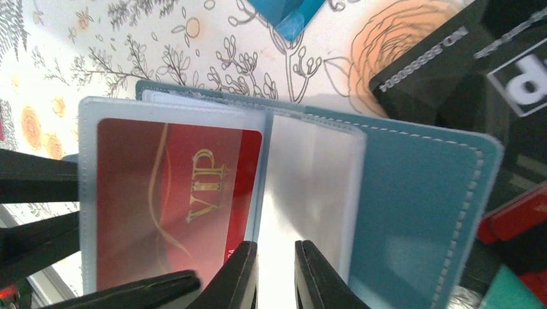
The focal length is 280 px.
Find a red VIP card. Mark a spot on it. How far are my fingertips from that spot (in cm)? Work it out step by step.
Where the fingertips would meet: pixel (280, 255), depth ≈ 9.5 cm
Red VIP card: pixel (177, 168), depth ≈ 9.9 cm
Forward = object depth − fingertip depth = 9.9 − 9.5 = 0.4 cm
Right of the fingertips ≈ -3.7 cm
Down from the fingertips ≈ -3.0 cm
Distance = √(forward² + right² + down²) = √(0.4² + (-3.7)² + (-3.0)²) = 4.8 cm
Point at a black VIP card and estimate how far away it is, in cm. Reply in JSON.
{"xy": [464, 83], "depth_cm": 8.0}
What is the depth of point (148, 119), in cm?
8.6
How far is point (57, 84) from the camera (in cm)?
20.1
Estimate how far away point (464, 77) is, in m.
0.080
